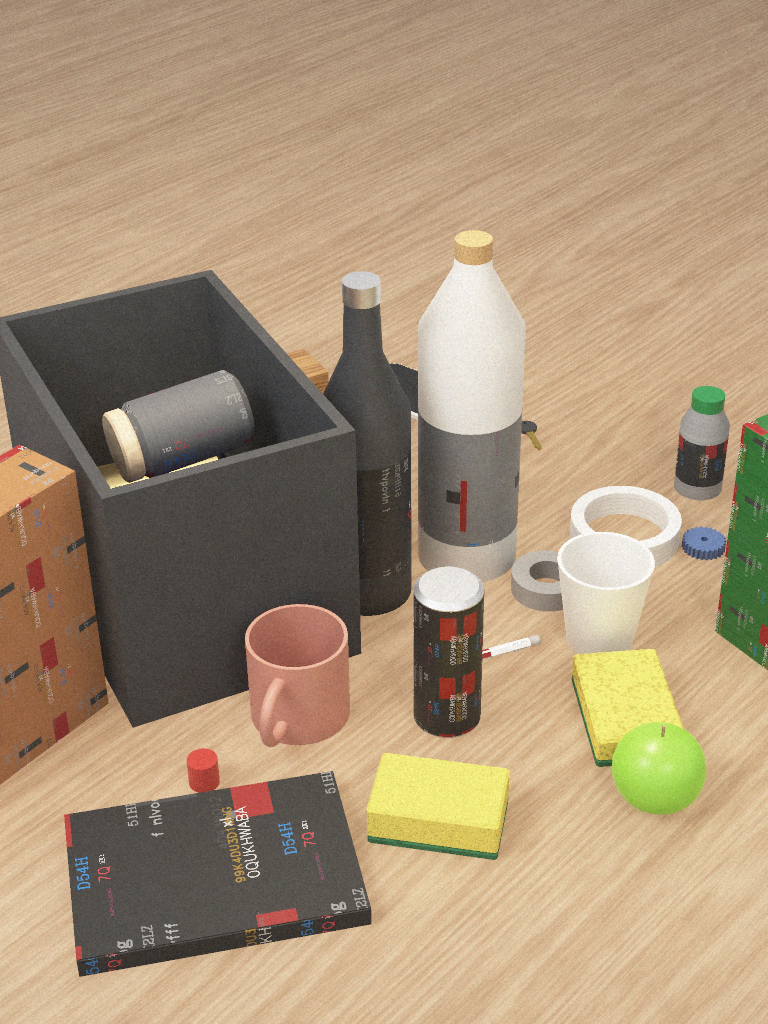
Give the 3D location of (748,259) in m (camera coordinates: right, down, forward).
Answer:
(0.433, -0.300, 1.953)

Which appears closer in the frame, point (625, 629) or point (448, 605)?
point (448, 605)

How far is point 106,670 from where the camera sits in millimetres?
1338

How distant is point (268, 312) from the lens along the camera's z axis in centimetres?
186.0

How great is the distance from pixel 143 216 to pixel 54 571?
955 mm

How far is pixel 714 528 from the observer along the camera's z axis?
59.44 inches

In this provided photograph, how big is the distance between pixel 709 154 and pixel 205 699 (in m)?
1.234

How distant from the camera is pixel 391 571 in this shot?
54.78 inches

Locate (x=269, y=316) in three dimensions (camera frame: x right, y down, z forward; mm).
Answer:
(-129, -220, 1852)

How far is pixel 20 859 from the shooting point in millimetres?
1187

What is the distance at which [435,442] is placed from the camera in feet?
4.513

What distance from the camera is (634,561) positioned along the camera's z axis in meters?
1.360

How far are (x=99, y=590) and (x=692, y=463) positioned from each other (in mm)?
576

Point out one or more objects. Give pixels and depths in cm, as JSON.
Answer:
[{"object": "jar", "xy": [179, 426], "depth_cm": 132.5}, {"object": "can", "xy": [447, 651], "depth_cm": 123.0}]

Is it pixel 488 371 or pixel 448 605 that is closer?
pixel 448 605

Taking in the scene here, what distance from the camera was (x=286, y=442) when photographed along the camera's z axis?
1.231 metres

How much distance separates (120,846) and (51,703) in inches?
5.69

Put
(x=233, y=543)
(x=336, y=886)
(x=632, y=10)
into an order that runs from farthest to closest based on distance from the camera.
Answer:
(x=632, y=10)
(x=233, y=543)
(x=336, y=886)
